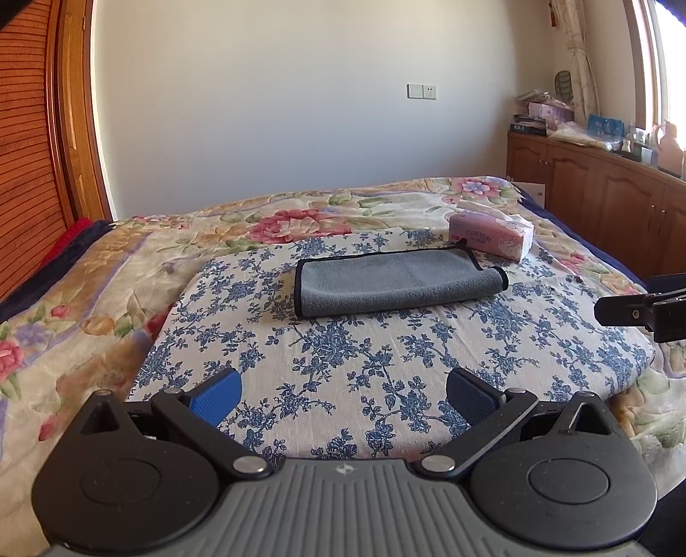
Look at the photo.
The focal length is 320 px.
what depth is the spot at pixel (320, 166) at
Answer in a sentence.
The spot at pixel (320, 166) sits about 5.3ft away.

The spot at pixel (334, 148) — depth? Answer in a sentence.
The spot at pixel (334, 148) sits about 5.2ft away.

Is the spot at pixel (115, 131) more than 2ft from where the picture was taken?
Yes.

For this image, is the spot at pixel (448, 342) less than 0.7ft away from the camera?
No.

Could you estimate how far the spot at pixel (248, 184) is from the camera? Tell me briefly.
Depth: 5.3ft.

